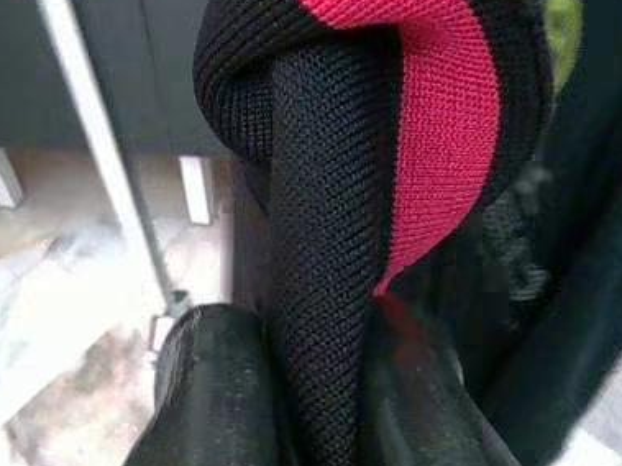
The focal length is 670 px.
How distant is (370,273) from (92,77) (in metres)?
0.43

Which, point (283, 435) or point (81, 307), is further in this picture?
point (81, 307)

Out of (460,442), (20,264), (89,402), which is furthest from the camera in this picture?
(20,264)

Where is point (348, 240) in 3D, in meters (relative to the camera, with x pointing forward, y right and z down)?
(0.070, 0.004, 0.001)

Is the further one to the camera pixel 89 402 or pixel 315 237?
pixel 89 402

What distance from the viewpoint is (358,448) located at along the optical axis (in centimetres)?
6.7

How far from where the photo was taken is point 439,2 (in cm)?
6.6

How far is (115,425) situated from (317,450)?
35.03 inches

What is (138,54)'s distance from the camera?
2.840ft

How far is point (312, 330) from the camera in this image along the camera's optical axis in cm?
7.0

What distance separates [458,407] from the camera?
64 millimetres

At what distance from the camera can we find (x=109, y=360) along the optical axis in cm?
95.7

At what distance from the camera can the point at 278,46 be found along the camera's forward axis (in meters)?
0.07

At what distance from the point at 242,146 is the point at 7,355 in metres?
1.01

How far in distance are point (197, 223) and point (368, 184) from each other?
3.646ft

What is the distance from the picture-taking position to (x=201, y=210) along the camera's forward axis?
1127 mm

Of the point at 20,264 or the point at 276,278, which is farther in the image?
the point at 20,264

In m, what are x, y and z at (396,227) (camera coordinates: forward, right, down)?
(0.079, 0.010, -0.001)

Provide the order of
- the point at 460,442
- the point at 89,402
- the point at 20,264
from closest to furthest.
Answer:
the point at 460,442 → the point at 89,402 → the point at 20,264

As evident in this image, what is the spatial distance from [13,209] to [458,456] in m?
1.28

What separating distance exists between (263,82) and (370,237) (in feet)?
0.07

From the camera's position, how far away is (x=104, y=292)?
3.451ft

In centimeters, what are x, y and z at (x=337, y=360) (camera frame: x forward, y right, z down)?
(6.9, 0.3, 1.3)
